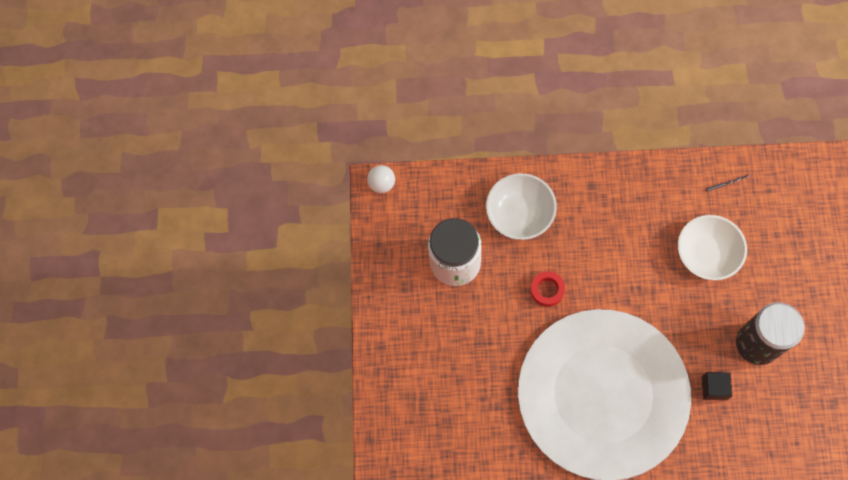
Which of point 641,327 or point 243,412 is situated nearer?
point 641,327

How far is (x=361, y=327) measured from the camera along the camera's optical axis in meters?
1.584

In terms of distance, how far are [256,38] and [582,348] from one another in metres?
1.527

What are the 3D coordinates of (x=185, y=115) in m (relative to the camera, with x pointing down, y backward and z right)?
(-0.319, -2.679, -0.611)

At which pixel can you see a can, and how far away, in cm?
[770, 333], 143.0 cm

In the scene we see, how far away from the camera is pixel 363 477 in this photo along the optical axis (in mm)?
1515

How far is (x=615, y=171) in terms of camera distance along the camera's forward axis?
5.391ft

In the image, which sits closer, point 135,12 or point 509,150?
point 509,150

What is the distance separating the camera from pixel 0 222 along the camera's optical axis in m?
2.610

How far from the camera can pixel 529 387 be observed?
60.30 inches

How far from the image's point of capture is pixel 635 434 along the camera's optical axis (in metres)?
1.512

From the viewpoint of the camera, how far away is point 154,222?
259.2 centimetres

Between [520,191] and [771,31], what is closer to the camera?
[520,191]

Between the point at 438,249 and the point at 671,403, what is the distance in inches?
15.98

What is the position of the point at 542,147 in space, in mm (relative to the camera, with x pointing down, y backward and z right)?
(-231, -2607, 296)

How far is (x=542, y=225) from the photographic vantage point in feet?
5.275

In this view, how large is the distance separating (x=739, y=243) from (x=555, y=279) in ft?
0.929

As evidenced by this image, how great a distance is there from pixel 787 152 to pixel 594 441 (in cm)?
55.2
